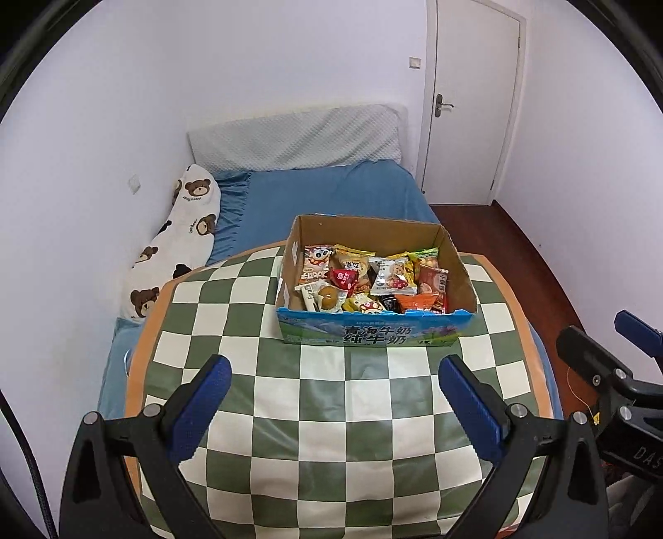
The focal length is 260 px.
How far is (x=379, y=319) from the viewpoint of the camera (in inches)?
14.34

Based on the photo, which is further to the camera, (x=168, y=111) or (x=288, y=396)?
(x=168, y=111)

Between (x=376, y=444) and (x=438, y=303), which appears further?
(x=438, y=303)

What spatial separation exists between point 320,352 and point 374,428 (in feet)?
0.531

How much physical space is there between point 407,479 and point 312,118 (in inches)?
69.04

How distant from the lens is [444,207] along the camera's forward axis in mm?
2039

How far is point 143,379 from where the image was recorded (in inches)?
14.11

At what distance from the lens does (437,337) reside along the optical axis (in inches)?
16.19

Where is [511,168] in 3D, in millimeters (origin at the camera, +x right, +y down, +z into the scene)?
(1555, -978, 1635)

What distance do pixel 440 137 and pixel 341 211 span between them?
110.6cm

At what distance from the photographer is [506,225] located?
188.9cm

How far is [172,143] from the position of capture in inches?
46.04

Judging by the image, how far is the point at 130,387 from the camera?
1.112 feet

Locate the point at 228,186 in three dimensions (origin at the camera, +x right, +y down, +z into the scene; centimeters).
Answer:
(-67.4, -61.0, 147.1)

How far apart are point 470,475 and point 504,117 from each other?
7.499 ft

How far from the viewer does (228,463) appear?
1.014 feet

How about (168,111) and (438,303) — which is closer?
(438,303)

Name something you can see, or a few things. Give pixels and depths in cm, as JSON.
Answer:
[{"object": "open cardboard box", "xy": [375, 332], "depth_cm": 39.7}, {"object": "blue sheet", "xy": [327, 195], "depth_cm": 135.5}, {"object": "bear-print pillow", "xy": [178, 241], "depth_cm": 105.6}, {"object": "white door", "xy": [468, 100], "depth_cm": 131.2}, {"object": "checkered table", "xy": [315, 398], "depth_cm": 38.9}]
